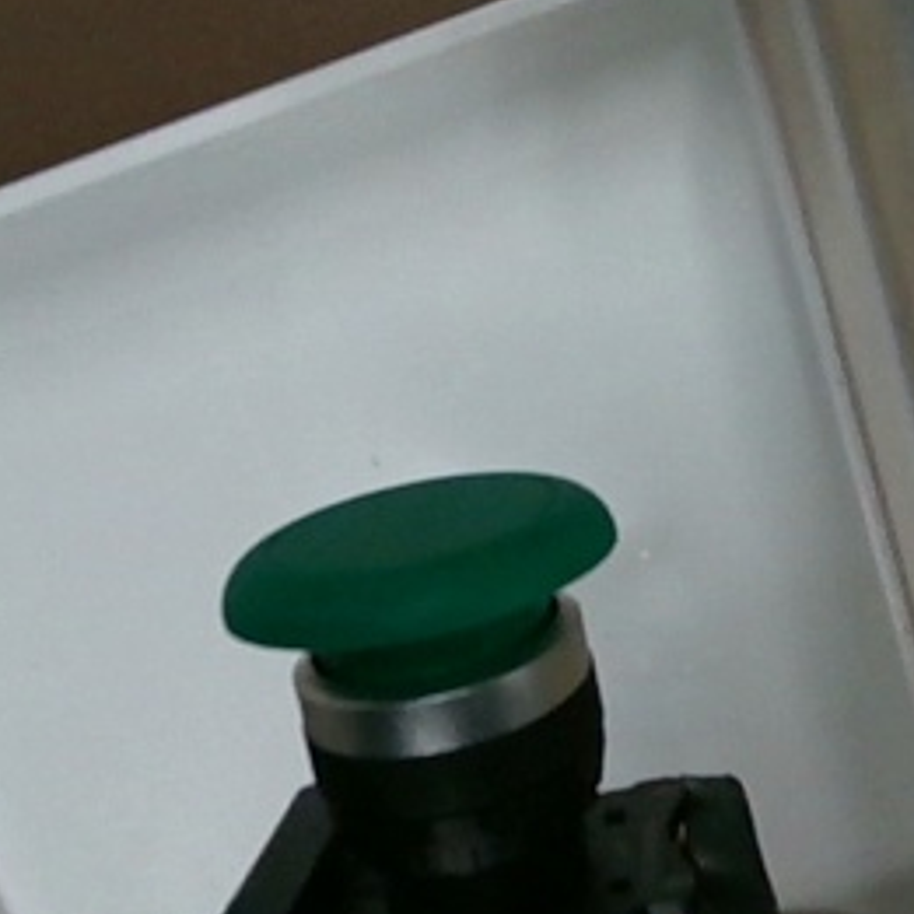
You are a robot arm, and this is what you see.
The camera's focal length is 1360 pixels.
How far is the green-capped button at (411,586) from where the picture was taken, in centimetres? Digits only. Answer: 12.3
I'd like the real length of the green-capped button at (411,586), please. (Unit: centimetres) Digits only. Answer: 3.6
